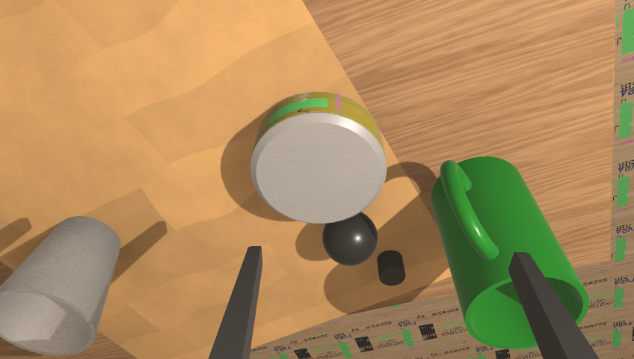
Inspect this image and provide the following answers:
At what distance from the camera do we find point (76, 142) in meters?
0.322

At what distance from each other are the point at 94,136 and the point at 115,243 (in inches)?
3.61

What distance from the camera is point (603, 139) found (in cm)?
31.6

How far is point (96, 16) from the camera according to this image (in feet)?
0.889

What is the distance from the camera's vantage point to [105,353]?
1.543 ft

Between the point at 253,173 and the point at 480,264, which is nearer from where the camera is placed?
the point at 480,264

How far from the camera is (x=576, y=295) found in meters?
0.262

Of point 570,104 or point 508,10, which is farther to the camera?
point 570,104

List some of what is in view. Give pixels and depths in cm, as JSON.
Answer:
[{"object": "mug", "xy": [508, 235], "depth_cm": 26.4}, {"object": "cap", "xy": [391, 268], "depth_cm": 36.4}, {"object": "cup", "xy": [63, 277], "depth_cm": 30.8}, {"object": "can", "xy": [318, 158], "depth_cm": 28.5}, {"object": "ball", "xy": [351, 240], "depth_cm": 32.4}]

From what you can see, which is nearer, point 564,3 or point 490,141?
point 564,3

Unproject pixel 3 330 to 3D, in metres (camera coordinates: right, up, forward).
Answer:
(-0.212, -0.102, 0.320)

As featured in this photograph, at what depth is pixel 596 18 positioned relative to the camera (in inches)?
10.56

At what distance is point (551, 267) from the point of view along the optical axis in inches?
9.60

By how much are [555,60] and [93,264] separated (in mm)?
330

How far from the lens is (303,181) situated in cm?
29.6

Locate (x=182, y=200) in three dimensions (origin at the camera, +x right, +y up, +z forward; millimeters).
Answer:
(-99, -16, 352)

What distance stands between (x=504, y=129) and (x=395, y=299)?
7.11 inches

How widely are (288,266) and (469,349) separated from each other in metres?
1.698
